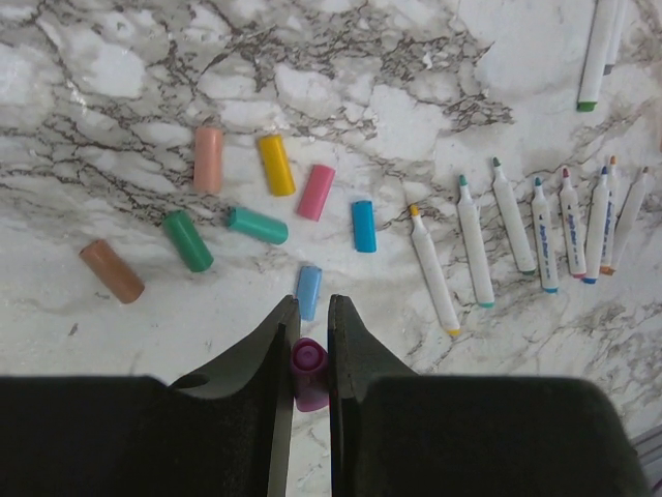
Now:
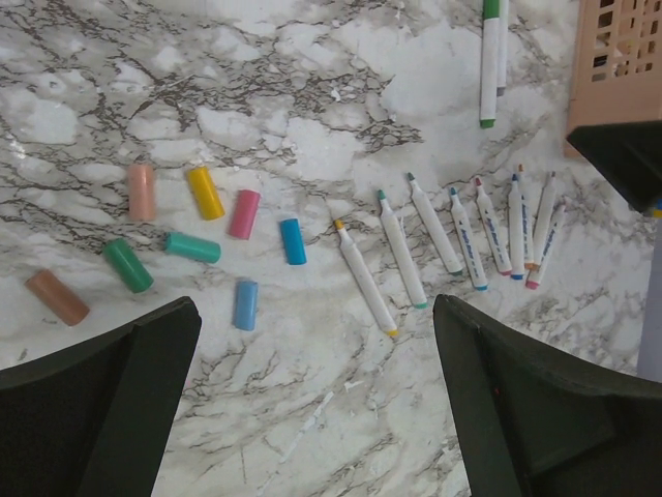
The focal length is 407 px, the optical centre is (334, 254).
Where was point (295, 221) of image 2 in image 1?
[369, 203]
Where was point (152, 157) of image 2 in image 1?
[222, 120]
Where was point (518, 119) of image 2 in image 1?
[619, 104]
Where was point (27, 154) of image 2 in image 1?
[88, 107]
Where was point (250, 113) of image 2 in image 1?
[333, 76]
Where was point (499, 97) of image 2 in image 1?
[604, 76]
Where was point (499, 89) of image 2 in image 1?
[607, 67]
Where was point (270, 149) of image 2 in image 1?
[350, 120]
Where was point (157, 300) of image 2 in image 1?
[215, 281]
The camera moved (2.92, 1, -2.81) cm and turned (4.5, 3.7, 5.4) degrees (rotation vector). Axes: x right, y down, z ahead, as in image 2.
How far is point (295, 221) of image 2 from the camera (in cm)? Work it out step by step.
Same point in image 1: (369, 203)
Lens distortion: small
Without the rotation = (369, 203) rotated by (-4.5, -3.7, -5.4) degrees = (339, 233)
Shift in x = 339 - 295 = 44 px
Pixels from centre = 339 - 334 = 5 px
Depth = (focal length · move right - pixels from centre · move ahead) / shift = (407 · 2.92 - 5 · (-2.81)) / 44 = (1188.44 - (-14.05)) / 44 = 1202.49 / 44 = 27.3 cm
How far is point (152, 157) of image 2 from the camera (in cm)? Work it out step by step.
Same point in image 1: (222, 120)
Lens distortion: small
Without the rotation = (222, 120) rotated by (-4.5, -3.7, -5.4) degrees = (185, 164)
Shift in x = 185 - 152 = 33 px
Pixels from centre = 185 - 334 = -149 px
Depth = (focal length · move right - pixels from centre · move ahead) / shift = (407 · 2.92 - (-149) · (-2.81)) / 33 = (1188.44 - 418.69) / 33 = 769.75 / 33 = 23.3 cm
